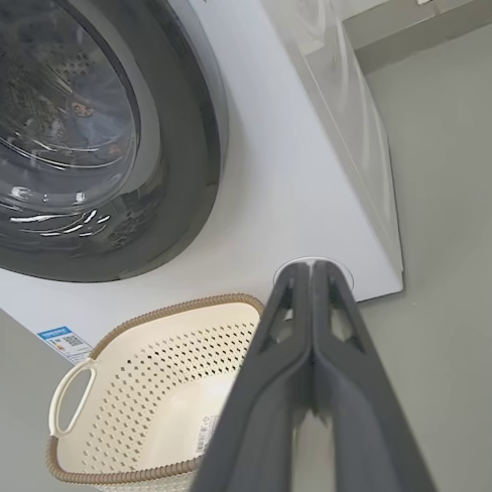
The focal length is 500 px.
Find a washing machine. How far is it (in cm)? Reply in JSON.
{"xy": [19, 14], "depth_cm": 47.7}
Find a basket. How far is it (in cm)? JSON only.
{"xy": [127, 448], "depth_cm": 63.1}
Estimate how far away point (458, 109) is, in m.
0.899
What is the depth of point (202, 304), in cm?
62.8
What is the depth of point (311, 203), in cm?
54.4
